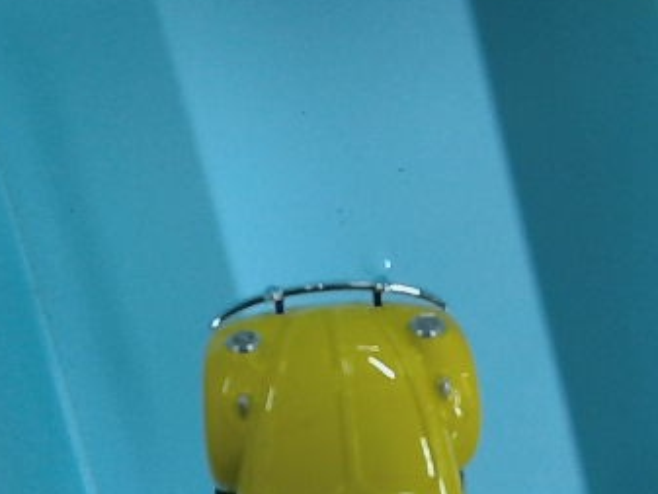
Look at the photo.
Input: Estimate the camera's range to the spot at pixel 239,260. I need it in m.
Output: It's 0.292 m away.
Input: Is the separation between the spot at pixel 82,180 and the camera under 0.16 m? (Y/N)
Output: N
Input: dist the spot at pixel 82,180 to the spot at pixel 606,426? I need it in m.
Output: approx 0.190 m
